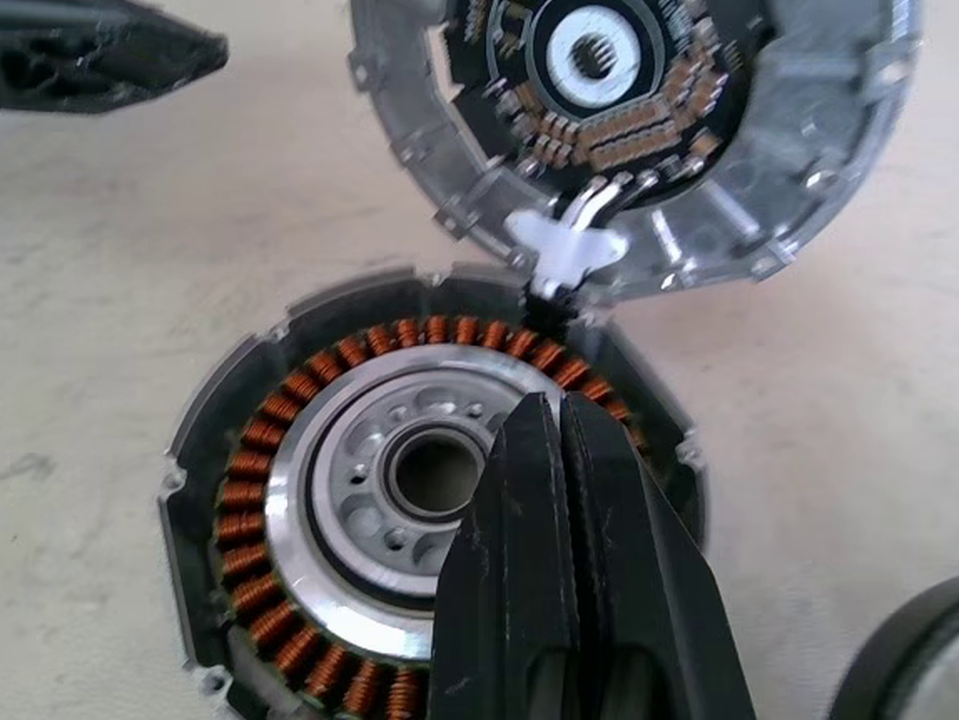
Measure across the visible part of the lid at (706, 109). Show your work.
Real span ≈ 8.9 cm
Edges: (376, 109), (898, 109)
Span in pixels = 898 − 376 = 522 px
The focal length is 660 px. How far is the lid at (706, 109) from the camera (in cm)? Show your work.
Distance = focal length × real span ÷ span in pixels = 660 × 8.9 ÷ 522 = 11.3 cm
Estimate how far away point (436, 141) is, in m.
0.130
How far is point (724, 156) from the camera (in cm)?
10.7
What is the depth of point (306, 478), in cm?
11.0
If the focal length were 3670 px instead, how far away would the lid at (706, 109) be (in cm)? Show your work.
Distance = focal length × real span ÷ span in pixels = 3670 × 8.9 ÷ 522 = 62.6 cm
